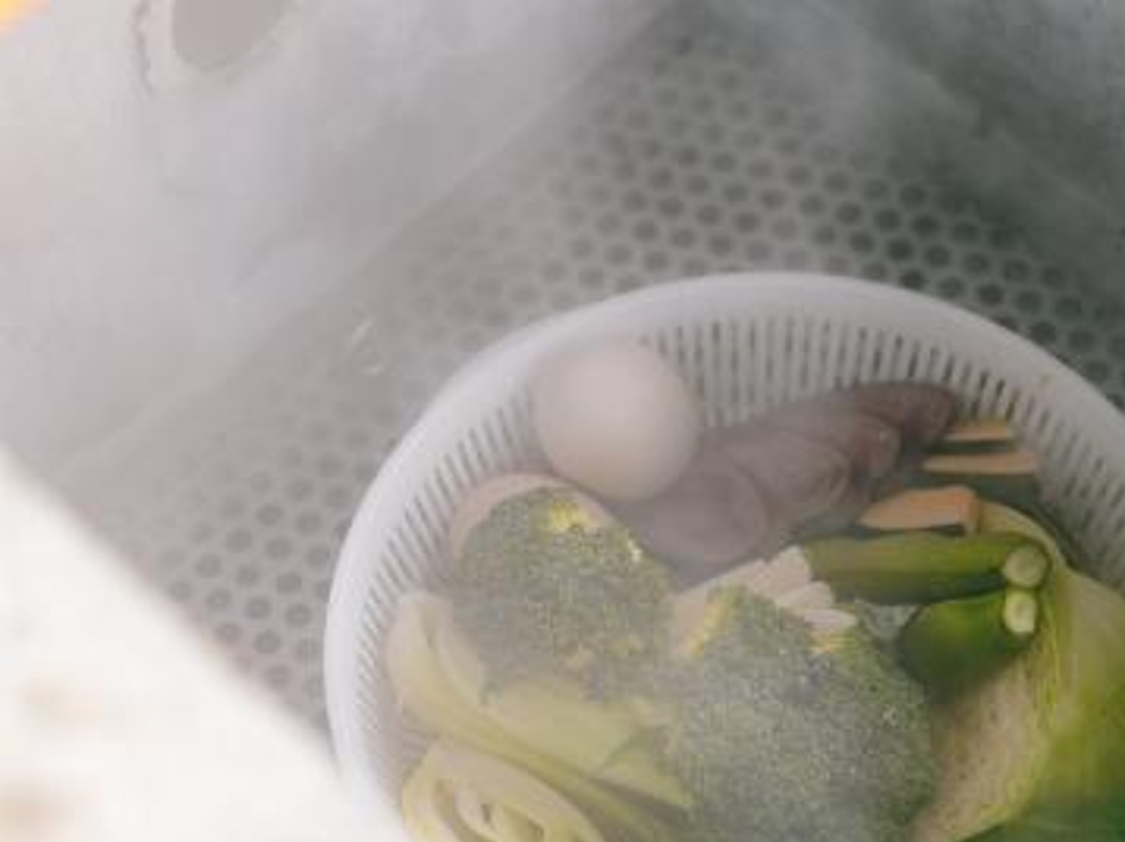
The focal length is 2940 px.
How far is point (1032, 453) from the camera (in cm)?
85.4
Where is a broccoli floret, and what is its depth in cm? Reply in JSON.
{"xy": [796, 739], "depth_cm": 78.3}
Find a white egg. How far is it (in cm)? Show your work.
Pixel: (617, 419)
Opposite edges: (538, 375), (686, 463)
Size in the image = sqrt((686 - 538)^2 + (463 - 375)^2) = 172 px
Actual size ≈ 4.9 cm
Distance from the camera = focal length * actual size / size in the image = 2940 * 4.9 / 172 = 83.8 cm
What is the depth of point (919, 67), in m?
0.904
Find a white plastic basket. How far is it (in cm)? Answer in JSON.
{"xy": [743, 381], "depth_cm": 88.1}
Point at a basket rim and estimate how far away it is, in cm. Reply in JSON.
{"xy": [768, 290], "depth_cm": 86.3}
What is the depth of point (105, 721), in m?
0.499
